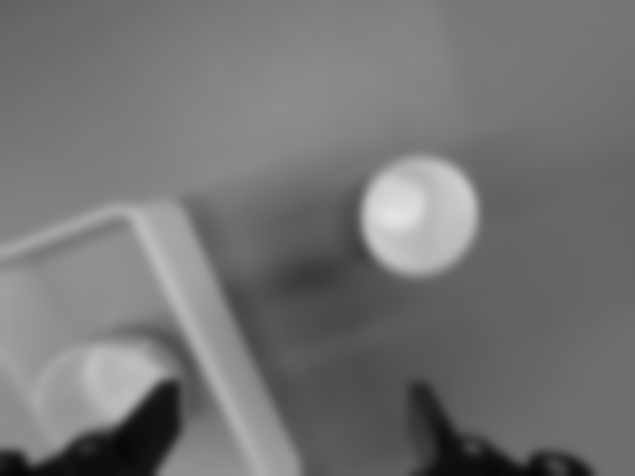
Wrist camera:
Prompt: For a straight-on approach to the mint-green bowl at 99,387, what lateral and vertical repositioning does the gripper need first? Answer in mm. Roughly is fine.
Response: left by 205 / down by 96

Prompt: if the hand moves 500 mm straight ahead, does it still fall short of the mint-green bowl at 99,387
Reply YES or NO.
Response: NO.

